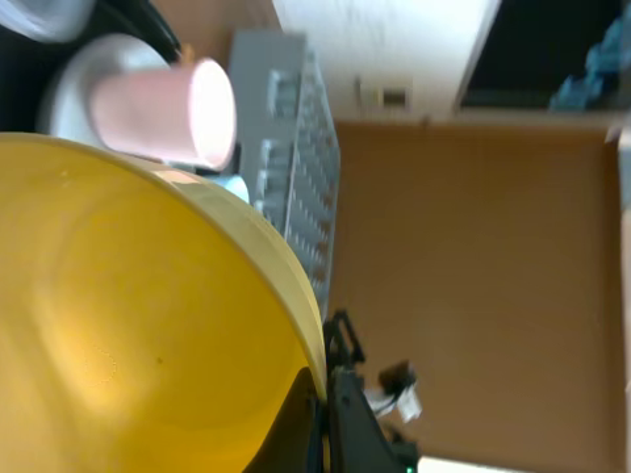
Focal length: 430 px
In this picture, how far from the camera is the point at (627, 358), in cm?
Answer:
Approximately 96.1 centimetres.
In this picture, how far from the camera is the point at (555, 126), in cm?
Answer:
Approximately 106.4 centimetres.
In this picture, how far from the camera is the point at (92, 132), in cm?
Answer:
Approximately 31.3 centimetres.
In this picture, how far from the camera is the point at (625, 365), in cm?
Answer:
Approximately 95.7 centimetres.
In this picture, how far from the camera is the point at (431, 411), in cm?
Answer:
Approximately 97.7 centimetres.
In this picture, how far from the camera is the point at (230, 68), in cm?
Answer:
Approximately 57.5 centimetres.
